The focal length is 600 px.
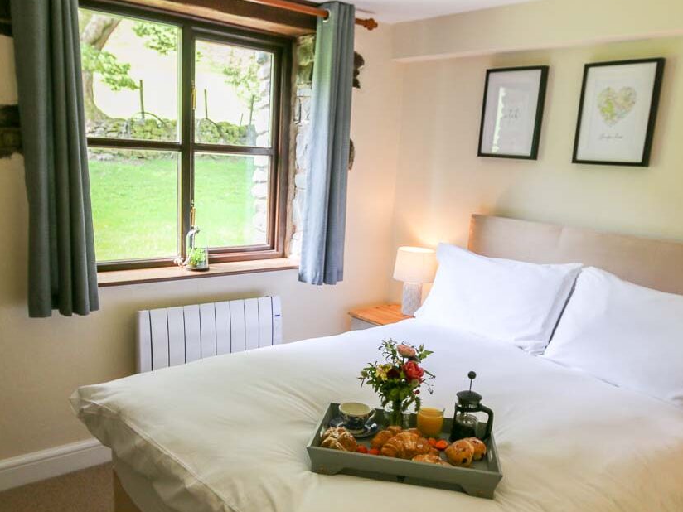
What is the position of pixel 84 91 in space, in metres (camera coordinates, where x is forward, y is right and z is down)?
(2.78, -1.19, -0.76)

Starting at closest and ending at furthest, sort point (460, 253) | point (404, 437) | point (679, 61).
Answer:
point (404, 437) → point (679, 61) → point (460, 253)

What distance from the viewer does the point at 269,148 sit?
3434mm

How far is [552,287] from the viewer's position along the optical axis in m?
2.69

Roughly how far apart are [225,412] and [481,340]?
1364mm

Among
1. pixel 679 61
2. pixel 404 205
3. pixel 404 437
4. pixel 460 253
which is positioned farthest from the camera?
pixel 404 205

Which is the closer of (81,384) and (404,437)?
(404,437)

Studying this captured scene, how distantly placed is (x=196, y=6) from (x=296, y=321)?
5.68 feet

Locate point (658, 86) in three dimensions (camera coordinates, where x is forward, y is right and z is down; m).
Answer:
(2.64, 1.36, -0.72)

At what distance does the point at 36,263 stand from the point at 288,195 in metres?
1.52

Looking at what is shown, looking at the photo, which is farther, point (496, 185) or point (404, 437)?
point (496, 185)

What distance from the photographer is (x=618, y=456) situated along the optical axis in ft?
5.60

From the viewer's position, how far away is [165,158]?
307cm

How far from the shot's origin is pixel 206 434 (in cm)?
165

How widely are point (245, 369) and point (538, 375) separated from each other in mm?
1124

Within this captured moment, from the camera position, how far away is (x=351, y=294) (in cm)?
373

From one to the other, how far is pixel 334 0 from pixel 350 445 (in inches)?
95.1

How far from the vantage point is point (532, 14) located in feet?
9.74

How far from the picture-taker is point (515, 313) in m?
2.71

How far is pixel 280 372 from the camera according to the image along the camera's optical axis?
7.00ft

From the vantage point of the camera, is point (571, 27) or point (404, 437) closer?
point (404, 437)

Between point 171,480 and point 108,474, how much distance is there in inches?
55.3

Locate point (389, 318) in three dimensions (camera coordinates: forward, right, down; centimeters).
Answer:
(346, 27, 37)
